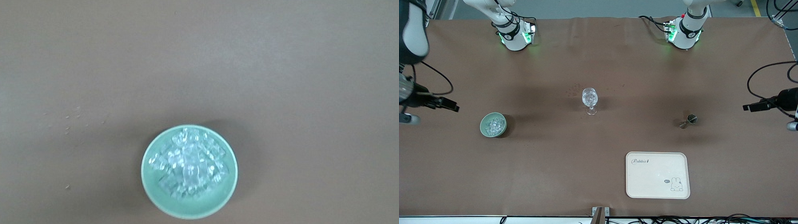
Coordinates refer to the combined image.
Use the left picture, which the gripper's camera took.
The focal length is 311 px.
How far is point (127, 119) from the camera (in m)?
0.472
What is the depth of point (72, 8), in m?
0.443
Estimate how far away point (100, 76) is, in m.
0.461
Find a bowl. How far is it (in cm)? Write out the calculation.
Location: (154, 190)
Edge pixels: (141, 172), (237, 172)
Apparent size = 237 - 141 = 96 px
True size ≈ 13.6 cm
Depth = focal length · true size / apparent size = 311 · 13.6 / 96 = 44.1 cm
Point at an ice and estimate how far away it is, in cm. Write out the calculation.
Location: (189, 162)
Edge pixels: (163, 190), (216, 142)
Apparent size = √((216 - 163)² + (190 - 142)²) = 72 px
True size ≈ 10.7 cm
Depth = focal length · true size / apparent size = 311 · 10.7 / 72 = 46.2 cm
